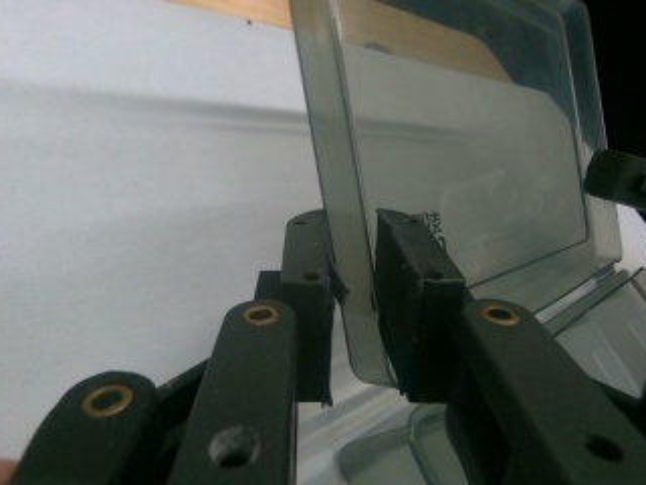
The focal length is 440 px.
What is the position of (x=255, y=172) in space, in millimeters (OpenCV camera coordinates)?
(-25, -25, 159)

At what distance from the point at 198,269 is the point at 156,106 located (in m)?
0.062

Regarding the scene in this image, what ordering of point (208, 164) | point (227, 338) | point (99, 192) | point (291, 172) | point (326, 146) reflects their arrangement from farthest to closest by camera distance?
point (291, 172) → point (208, 164) → point (99, 192) → point (326, 146) → point (227, 338)

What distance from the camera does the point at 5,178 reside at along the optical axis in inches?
4.16

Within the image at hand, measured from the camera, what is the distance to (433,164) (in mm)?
157

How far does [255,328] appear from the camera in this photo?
0.223 ft

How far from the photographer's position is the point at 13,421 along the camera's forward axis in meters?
0.083

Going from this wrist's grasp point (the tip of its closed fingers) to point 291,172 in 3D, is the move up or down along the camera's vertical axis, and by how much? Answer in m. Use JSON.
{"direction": "up", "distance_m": 0.034}

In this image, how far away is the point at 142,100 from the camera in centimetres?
14.5

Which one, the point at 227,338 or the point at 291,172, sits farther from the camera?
the point at 291,172

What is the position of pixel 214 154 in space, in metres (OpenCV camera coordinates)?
(-0.038, -0.031, 0.152)

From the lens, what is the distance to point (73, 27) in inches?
5.65

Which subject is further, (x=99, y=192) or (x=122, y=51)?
(x=122, y=51)

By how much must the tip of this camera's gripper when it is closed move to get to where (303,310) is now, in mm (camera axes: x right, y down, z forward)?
(-9, 5, -36)

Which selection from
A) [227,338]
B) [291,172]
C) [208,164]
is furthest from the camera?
[291,172]

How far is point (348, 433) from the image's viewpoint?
0.120m

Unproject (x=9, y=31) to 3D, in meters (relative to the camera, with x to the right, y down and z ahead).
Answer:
(-0.095, -0.064, 0.128)

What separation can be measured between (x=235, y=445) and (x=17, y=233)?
0.279ft

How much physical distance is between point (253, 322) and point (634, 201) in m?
0.225

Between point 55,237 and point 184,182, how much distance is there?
4.3 centimetres

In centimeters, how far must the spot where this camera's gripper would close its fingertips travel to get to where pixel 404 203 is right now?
4.1

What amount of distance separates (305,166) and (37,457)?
144mm

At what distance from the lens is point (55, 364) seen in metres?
0.092

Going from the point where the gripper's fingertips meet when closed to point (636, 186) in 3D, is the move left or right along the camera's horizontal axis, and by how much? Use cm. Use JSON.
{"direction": "right", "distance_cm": 14.7}

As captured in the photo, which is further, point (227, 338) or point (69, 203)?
point (69, 203)

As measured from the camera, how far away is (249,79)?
0.608 feet
